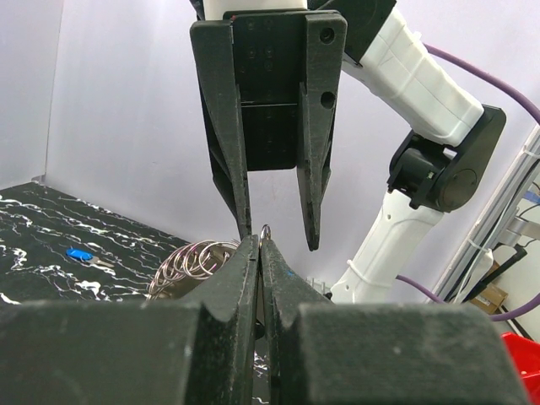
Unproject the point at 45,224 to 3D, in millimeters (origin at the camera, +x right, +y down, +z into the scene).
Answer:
(-458, 40, 688)

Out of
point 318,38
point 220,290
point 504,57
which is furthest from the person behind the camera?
point 504,57

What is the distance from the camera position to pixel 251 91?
199 millimetres

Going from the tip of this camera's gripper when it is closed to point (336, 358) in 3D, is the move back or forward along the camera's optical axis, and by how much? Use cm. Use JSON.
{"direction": "back", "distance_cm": 11.6}

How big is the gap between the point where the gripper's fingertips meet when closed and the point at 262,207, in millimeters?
643

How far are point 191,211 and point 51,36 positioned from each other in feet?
1.662

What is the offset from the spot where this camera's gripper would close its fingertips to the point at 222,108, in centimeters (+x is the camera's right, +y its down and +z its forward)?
(-2.1, -7.1, 3.2)

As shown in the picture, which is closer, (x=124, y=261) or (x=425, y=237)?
(x=124, y=261)

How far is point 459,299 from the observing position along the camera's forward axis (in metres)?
0.744

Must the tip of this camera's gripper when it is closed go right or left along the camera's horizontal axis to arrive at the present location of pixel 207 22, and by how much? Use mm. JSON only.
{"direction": "left", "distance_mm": 27}

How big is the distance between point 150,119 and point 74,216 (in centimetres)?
28.3

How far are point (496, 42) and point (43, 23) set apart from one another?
3.026 ft

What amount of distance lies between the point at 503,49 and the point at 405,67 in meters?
0.451

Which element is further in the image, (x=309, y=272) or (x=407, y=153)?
(x=309, y=272)

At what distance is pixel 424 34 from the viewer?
0.623 m

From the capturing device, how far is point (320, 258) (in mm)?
809

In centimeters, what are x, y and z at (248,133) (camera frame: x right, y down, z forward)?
(-1.0, -4.7, 21.8)

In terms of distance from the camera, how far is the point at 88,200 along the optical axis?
871 millimetres

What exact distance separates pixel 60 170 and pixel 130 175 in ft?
0.673

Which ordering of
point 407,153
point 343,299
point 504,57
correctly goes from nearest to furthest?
point 407,153 < point 343,299 < point 504,57

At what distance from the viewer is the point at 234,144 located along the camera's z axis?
0.182 m

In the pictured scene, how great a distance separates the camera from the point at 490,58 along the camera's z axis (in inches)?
24.27

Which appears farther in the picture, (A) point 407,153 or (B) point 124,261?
(B) point 124,261

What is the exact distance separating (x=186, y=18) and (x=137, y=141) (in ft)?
0.976

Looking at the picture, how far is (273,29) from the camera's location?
18.0 cm

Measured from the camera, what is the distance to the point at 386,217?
44.8 cm

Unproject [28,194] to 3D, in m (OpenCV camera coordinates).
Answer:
(-0.554, -0.025, 0.769)
